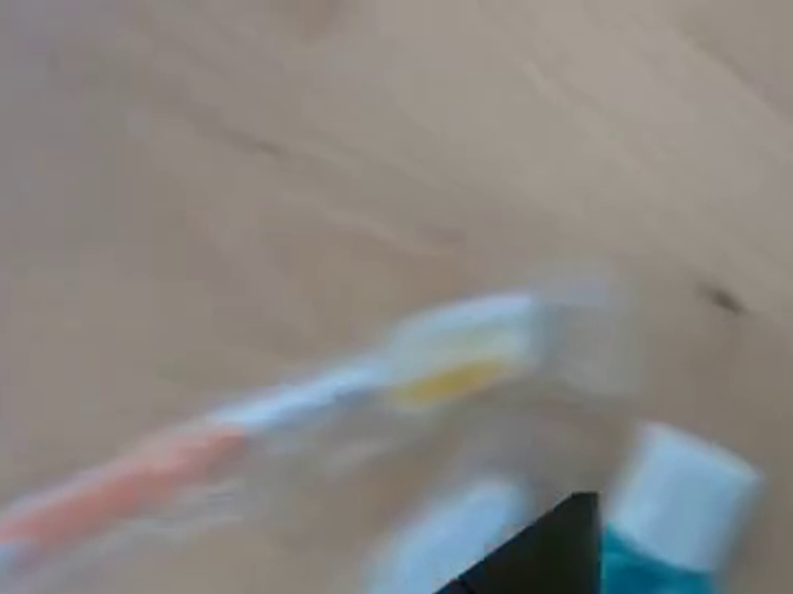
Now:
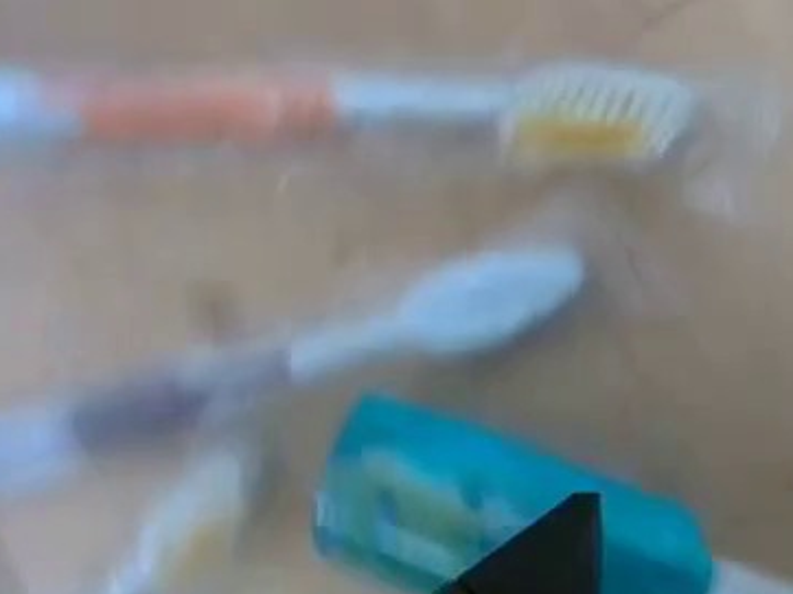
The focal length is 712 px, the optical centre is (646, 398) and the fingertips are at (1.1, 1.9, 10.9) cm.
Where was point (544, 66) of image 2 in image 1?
[399, 330]
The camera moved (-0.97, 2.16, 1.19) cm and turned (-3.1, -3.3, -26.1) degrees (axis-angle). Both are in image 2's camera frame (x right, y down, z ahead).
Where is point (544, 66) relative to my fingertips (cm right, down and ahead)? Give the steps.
Same point in image 1: (399, 330)
Lens distortion: small
Without the rotation = (399, 330) rotated by (3.1, 3.3, 26.1) degrees = (503, 201)
Parallax in y = 201 - 66 = 135 px
Pixels from centre = 201 - 398 = -197 px
Depth = (focal length × move down - pixels from centre × move ahead) / parallax = (712 × 2.16 - (-197) × 1.19) / 135 = (1537.92 - (-234.43)) / 135 = 1772.35 / 135 = 13.1 cm
Right of the camera = (x - centre x) × depth / focal length = (544 - 646) × 13.1 / 712 = -1.9 cm
Down from the camera = (y - centre y) × depth / focal length = (66 - 398) × 13.1 / 712 = -6.1 cm
Offset = (right, down, depth) - fingertips = (-1.9, -6.1, 13.1) - (1.1, 1.9, 10.9) = (-3.0, -8.0, 2.2) cm
Between the fingers? no
